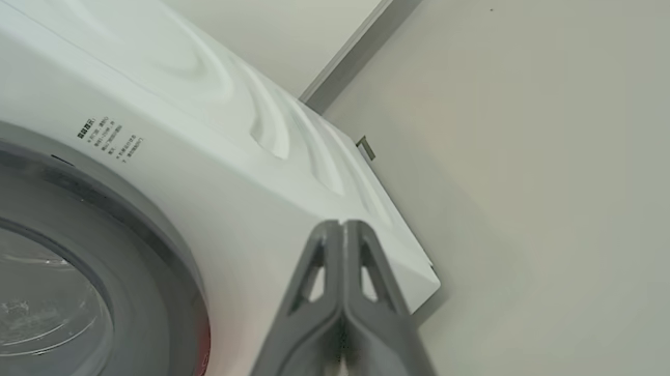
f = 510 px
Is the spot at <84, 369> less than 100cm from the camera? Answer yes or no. Yes
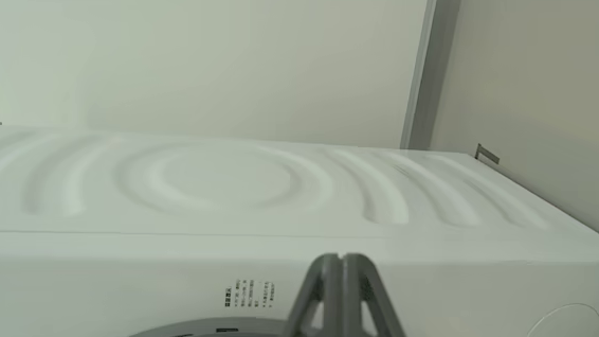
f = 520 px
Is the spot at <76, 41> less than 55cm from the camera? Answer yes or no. No
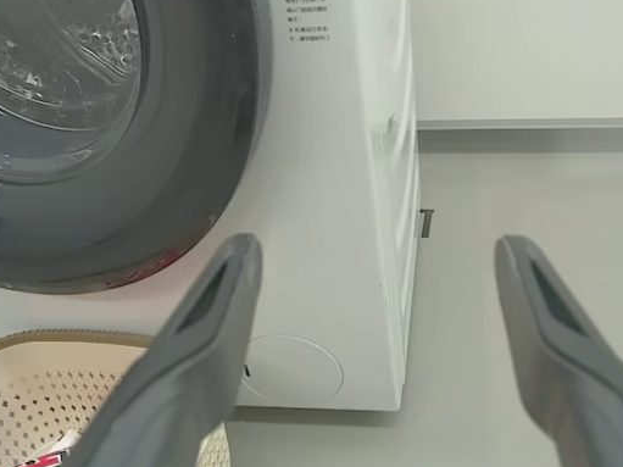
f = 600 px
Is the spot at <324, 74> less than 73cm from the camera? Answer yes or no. Yes
